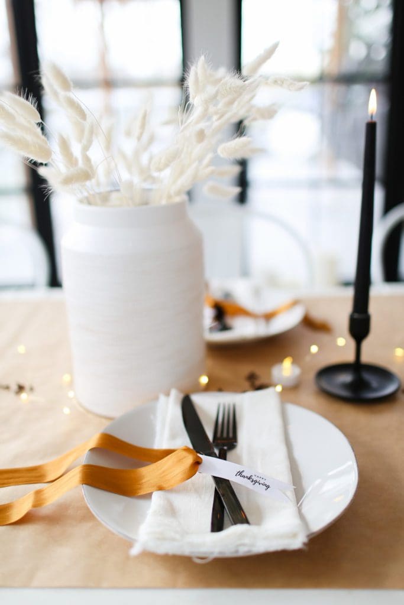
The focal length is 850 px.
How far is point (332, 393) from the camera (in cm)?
102.8
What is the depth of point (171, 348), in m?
0.987
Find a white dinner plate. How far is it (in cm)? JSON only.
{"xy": [305, 455], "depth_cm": 87.3}
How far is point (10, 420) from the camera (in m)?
1.012
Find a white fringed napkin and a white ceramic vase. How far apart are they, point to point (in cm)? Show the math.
White fringed napkin: pixel (196, 494), depth ≈ 81.0 cm
White ceramic vase: pixel (132, 303), depth ≈ 95.2 cm
Gap in the image plane ≈ 19.6 cm
Depth gap = 95.2 - 81.0 = 14.2 cm
Straight-line distance = √(gap in the image plane² + depth gap²) = √(19.6² + 14.2²) = 24.2 cm
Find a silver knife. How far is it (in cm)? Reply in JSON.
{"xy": [209, 451], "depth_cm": 86.2}
